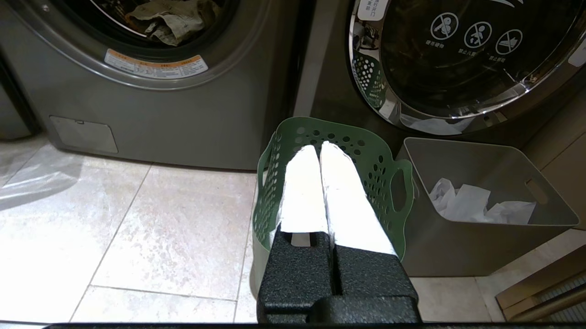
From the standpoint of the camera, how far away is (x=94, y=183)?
85.1cm

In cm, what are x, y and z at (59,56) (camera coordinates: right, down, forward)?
(-53.8, -24.8, 68.0)

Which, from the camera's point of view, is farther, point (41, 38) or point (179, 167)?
point (179, 167)

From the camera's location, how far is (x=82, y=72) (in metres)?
0.71

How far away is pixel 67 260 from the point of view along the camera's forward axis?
686 millimetres

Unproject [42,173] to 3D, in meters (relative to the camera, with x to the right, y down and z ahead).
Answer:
(-0.719, 0.029, 0.846)

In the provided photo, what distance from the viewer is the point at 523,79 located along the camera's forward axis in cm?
67.8

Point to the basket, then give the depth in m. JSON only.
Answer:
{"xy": [366, 155], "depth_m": 0.753}

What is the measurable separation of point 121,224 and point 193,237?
193 millimetres

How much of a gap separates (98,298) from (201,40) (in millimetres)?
626

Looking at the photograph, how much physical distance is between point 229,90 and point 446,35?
1.667 ft

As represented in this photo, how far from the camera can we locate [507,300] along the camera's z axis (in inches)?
30.43

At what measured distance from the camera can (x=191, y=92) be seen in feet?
2.46

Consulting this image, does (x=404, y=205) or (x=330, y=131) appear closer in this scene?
(x=404, y=205)

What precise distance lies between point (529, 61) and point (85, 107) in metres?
1.09

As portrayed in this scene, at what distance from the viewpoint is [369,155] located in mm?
747

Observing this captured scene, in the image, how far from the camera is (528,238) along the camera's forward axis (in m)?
0.67
